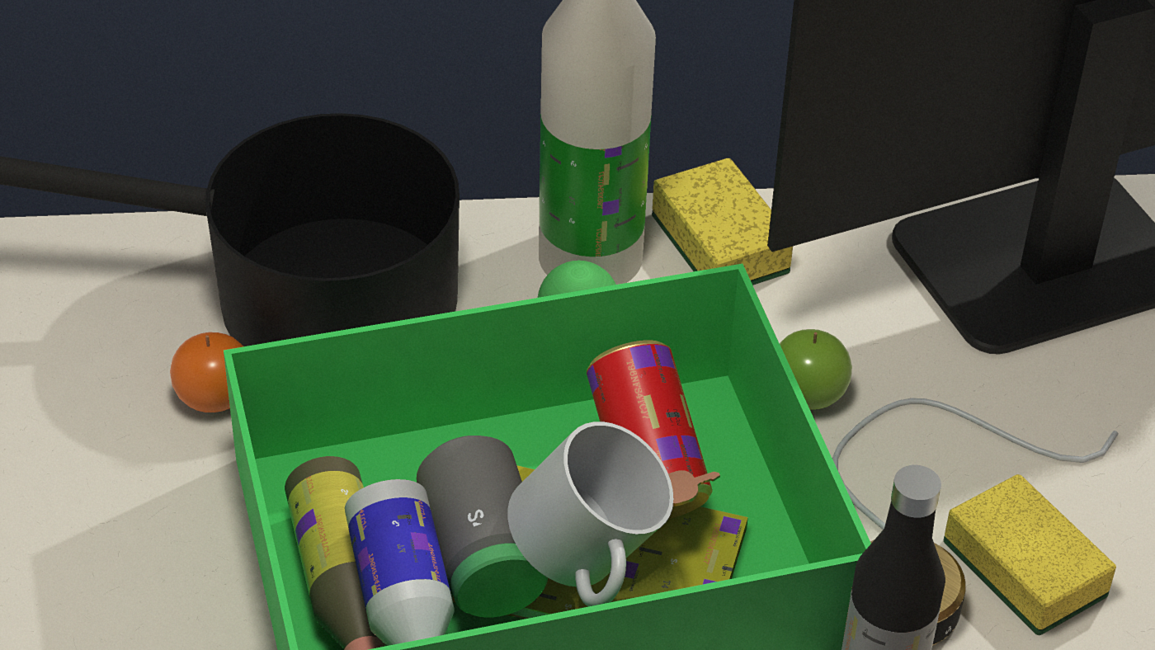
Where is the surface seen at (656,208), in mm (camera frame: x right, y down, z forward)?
(67, -100, 2004)

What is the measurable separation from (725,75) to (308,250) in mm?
530

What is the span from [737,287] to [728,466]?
13.8cm

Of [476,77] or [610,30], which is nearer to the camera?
[610,30]

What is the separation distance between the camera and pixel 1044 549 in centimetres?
171.6

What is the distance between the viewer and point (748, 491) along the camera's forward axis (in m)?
1.794

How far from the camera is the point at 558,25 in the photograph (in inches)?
70.74

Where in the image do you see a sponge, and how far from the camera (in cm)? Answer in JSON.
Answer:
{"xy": [1029, 553], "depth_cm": 171.3}

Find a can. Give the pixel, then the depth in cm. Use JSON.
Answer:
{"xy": [649, 407], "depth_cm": 171.8}

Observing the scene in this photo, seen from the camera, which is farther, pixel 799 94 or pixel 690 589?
pixel 799 94

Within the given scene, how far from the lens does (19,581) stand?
1718mm

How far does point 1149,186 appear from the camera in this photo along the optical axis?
6.767ft

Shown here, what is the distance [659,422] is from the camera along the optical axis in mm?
1714

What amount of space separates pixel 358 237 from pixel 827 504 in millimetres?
520

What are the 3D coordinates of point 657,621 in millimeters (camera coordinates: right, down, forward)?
(54, 200, 1584)

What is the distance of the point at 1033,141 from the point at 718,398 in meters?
0.324

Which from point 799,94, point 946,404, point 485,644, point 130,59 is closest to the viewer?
point 485,644

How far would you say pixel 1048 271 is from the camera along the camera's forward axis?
6.398 feet

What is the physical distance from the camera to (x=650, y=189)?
2.402m
